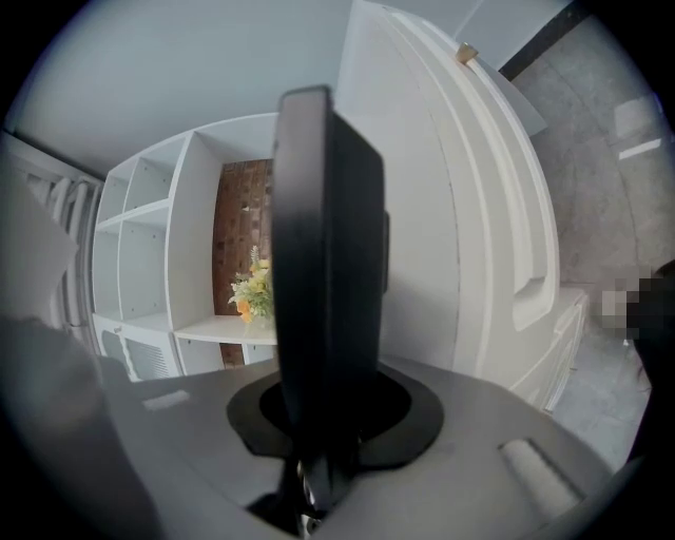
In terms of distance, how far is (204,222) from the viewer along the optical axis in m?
0.499

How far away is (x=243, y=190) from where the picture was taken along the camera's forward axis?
646 millimetres

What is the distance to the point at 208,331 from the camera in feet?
1.232

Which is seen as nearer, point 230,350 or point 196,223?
point 196,223

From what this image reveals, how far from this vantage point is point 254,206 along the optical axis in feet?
2.150

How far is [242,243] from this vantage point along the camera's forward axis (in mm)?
648

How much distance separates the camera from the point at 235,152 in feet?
1.659

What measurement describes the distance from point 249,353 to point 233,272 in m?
0.416

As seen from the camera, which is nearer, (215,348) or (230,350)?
(215,348)

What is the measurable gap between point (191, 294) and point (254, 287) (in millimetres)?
278

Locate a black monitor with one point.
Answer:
[328, 263]

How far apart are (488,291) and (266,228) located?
750 millimetres

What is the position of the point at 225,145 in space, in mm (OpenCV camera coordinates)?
(-446, -498, 449)

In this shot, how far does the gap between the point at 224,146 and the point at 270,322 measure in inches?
27.22

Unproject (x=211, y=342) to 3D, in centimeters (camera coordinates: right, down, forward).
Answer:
(-49.8, 27.3, 49.8)

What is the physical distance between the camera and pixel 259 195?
658 millimetres

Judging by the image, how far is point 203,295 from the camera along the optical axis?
0.500m

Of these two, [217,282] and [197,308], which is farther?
[217,282]
